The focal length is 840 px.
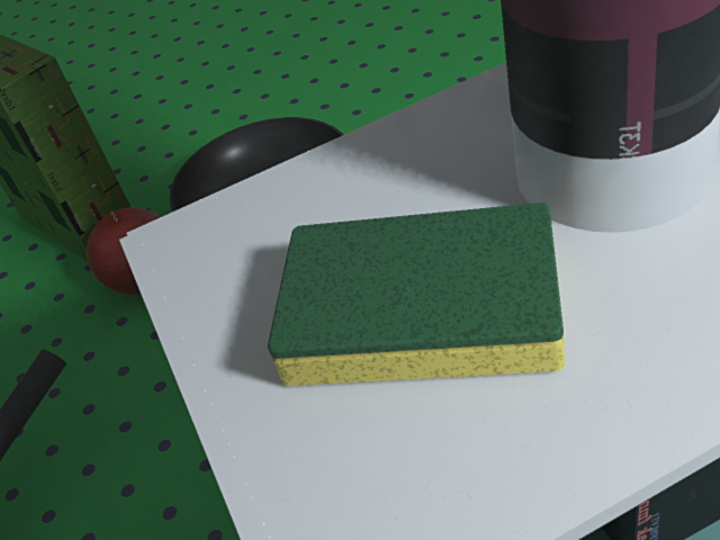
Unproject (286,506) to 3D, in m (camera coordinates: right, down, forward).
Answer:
(-0.026, 0.085, 0.298)

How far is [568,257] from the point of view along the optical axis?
35.7 cm

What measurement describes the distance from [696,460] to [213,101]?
825 mm

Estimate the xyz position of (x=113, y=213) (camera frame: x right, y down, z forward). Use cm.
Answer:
(-21.8, -5.0, 73.7)

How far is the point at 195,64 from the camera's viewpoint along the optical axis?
3.551ft

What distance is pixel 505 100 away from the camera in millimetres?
449

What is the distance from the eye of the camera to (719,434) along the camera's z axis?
0.933 ft

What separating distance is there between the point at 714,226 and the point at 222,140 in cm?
59.6

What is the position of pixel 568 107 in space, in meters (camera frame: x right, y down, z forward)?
(0.081, -0.063, 0.326)

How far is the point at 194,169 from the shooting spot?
84.3cm

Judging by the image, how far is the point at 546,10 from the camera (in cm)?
30.3

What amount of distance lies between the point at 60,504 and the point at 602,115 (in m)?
0.502

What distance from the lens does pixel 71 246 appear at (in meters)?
0.835

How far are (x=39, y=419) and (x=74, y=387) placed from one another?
3.8cm

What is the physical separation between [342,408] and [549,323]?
0.086 metres

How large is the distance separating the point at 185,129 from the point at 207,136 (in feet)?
0.124

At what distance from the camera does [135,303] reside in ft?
2.540

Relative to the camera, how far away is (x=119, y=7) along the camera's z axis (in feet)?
4.136
